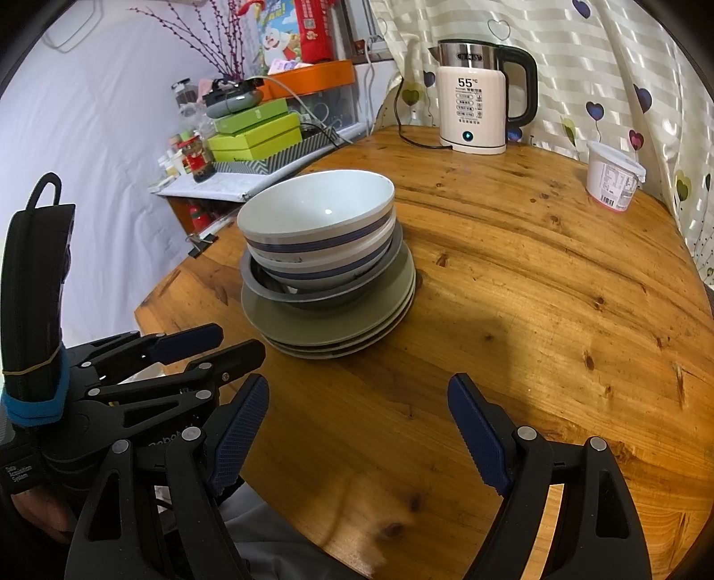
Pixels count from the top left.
**How far back from the lens is pixel x=559, y=178?
[A] 79.1 centimetres [B] 35.6 centimetres [C] 53.1 centimetres [D] 117.8 centimetres**
[B]

**How far back from the lens is pixel x=158, y=416?
[A] 4.3 centimetres [B] 7.7 centimetres [C] 2.4 centimetres**
[B]

**How far back from the lens is pixel x=294, y=137?
[A] 56.0 centimetres [B] 97.8 centimetres**
[A]

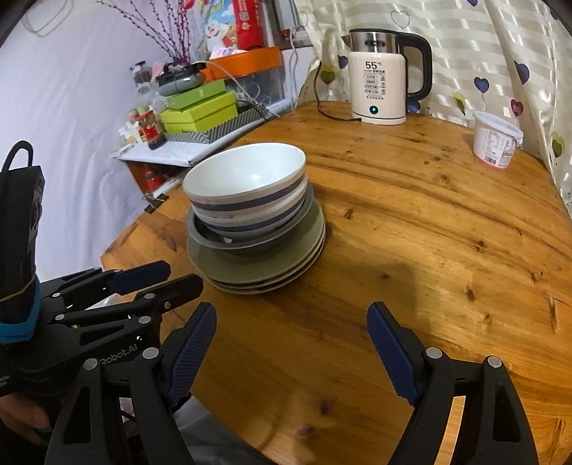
**How far back from the lens is pixel x=231, y=298?
[A] 45.4 centimetres [B] 184.6 centimetres [C] 91.5 centimetres [D] 22.5 centimetres**
[D]

**How far back from the lens is pixel x=210, y=139?
[A] 149.9 centimetres [B] 90.9 centimetres [C] 55.1 centimetres [D] 247.3 centimetres**
[C]

**How far back from the lens is pixel x=155, y=214?
[A] 78.5 centimetres [B] 37.2 centimetres**
[B]

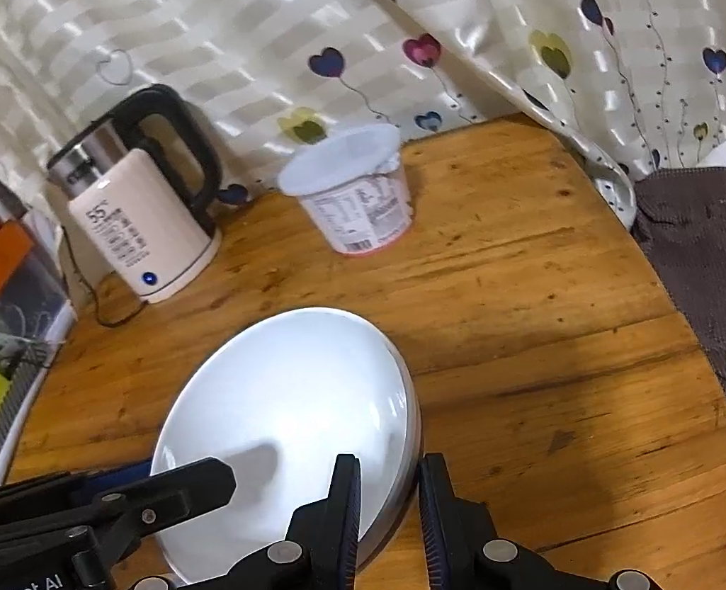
**How far back from the lens is pixel x=370, y=534?
[A] 16.6 centimetres [B] 10.6 centimetres**
[B]

**How far back from the lens is pixel x=484, y=372?
[A] 46.6 centimetres [B] 26.5 centimetres**
[B]

**How far back from the lens is pixel x=674, y=204?
[A] 50.7 centimetres [B] 31.4 centimetres**
[A]

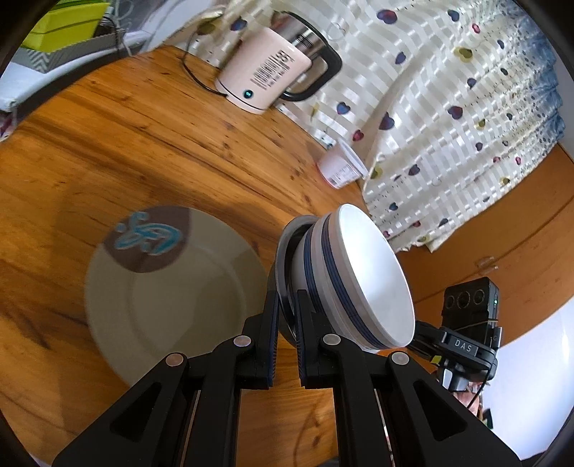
**How far back from the lens is pixel x=239, y=368?
[A] 6.7 centimetres [B] 12.6 centimetres**
[A]

**How far back from the lens is pixel x=460, y=299?
[A] 21.0 centimetres [B] 13.3 centimetres [C] 52.5 centimetres [D] 33.2 centimetres**
[A]

**How far back from the lens is pixel x=399, y=70?
[A] 46.6 centimetres [B] 73.3 centimetres [C] 115.1 centimetres**
[A]

